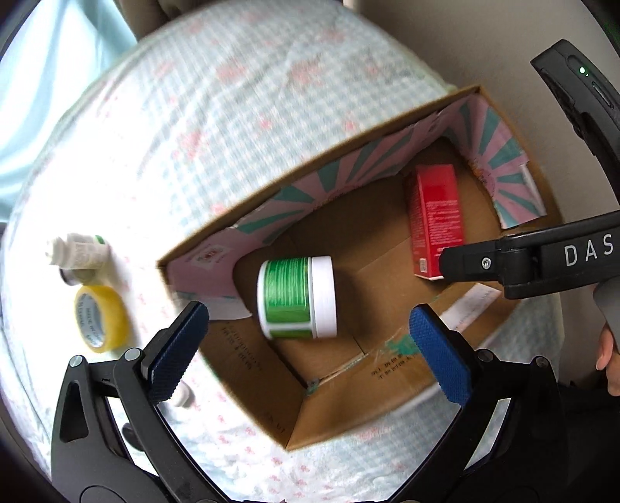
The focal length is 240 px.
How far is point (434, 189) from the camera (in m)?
0.19
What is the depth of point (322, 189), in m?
0.19
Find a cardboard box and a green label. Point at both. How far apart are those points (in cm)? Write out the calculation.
Cardboard box: pixel (369, 371), depth: about 17.6 cm
Green label: pixel (287, 297), depth: about 16.4 cm
Difference in the image plane: about 9.7 cm
Depth difference = 17.6 - 16.4 = 1.2 cm
Distance = sqrt(difference in the image plane^2 + depth difference^2) = sqrt(9.7^2 + 1.2^2) = 9.8 cm
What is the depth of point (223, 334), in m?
0.17
